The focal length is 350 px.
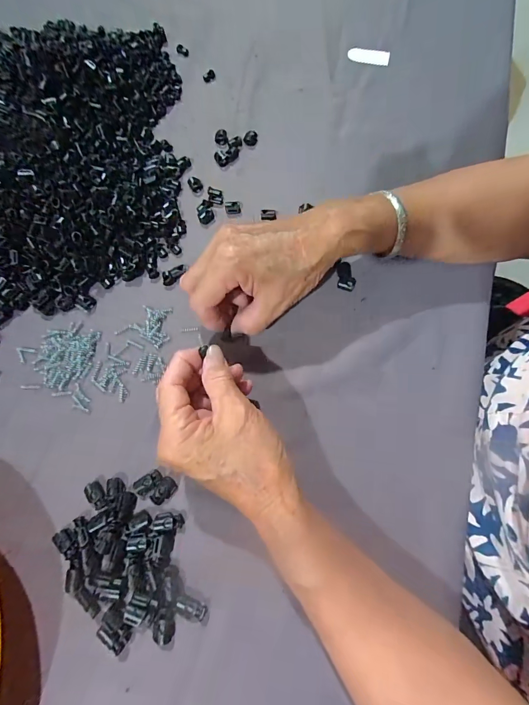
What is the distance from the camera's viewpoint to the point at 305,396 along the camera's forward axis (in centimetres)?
28.9

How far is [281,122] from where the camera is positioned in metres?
0.42

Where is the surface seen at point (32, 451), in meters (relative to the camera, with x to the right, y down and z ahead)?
(-0.188, 0.080, 0.281)

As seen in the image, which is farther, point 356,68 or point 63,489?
point 356,68

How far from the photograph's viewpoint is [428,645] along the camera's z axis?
20.2cm

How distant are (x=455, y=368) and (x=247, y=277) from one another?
0.638ft

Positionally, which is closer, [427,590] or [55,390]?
[427,590]

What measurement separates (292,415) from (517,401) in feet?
0.54

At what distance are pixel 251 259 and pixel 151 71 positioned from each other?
0.33 meters

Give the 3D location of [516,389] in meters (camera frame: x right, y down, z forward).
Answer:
(0.185, 0.027, 0.254)

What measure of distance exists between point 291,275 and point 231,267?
0.04m

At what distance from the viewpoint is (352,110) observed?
417 millimetres

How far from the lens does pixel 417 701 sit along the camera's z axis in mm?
177

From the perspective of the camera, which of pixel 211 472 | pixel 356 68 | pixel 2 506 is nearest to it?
pixel 211 472

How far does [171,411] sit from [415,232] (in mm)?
232

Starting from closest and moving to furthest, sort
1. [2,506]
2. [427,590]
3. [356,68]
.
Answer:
[427,590] → [2,506] → [356,68]

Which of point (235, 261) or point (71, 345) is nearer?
point (235, 261)

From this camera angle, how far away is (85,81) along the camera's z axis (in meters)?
0.36

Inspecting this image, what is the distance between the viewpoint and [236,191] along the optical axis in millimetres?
515

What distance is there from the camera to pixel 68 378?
11.64 inches

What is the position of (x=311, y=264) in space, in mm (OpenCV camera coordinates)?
(34, -64, 252)

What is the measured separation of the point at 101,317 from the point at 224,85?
32.0 centimetres

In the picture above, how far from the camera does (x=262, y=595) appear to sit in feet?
0.81
